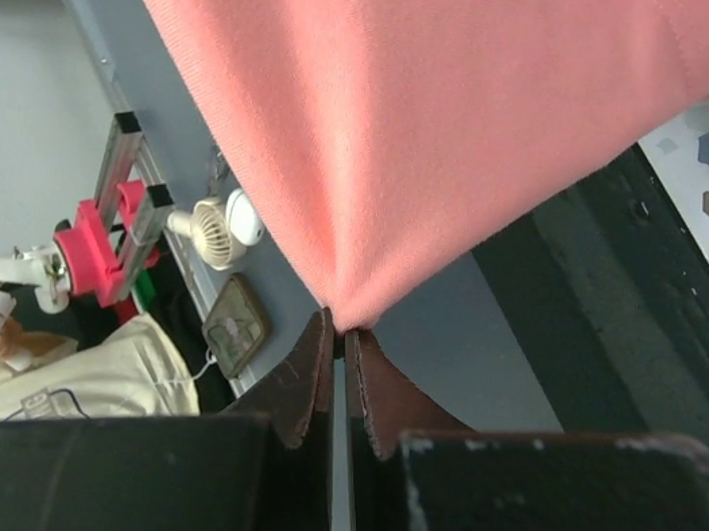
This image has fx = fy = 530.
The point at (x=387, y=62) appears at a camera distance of 5 in.
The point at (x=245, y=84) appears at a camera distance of 5 in.
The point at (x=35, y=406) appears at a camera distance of 32 in.
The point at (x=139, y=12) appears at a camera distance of 23 in.
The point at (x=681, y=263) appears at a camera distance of 9 in.
